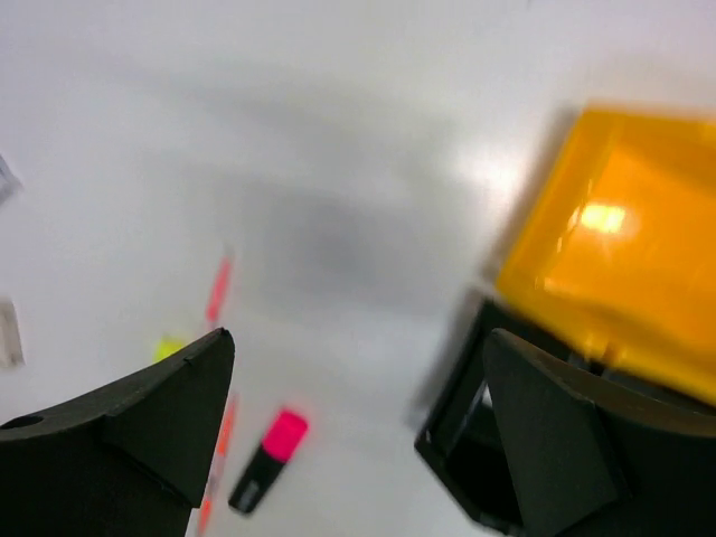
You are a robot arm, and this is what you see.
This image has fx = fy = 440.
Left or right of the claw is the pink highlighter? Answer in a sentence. To grasp the pink highlighter, the jaws have to slide left.
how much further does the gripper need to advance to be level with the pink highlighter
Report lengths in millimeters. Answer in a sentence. Ignoring sideways offset, the pink highlighter is ahead of the fingertips along the tool axis by 35 millimetres.
